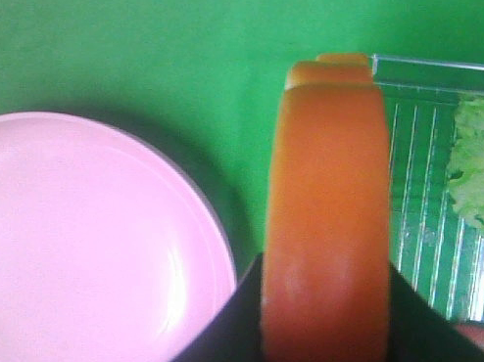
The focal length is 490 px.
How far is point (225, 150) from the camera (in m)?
0.294
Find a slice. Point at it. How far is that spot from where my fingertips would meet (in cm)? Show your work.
Where the fingertips would meet: pixel (309, 284), depth ≈ 12.0 cm
Slice: pixel (324, 320), depth ≈ 7.4 cm
Ahead = object depth - fingertip depth = 7.4 - 12.0 = -4.6 cm
Right of the fingertips ≈ 0.2 cm
Down from the fingertips ≈ -0.7 cm
Straight-line distance = √(ahead² + right² + down²) = √((-4.6)² + 0.2² + (-0.7)²) = 4.7 cm
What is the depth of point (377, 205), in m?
0.079
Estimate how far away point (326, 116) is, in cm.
8.4
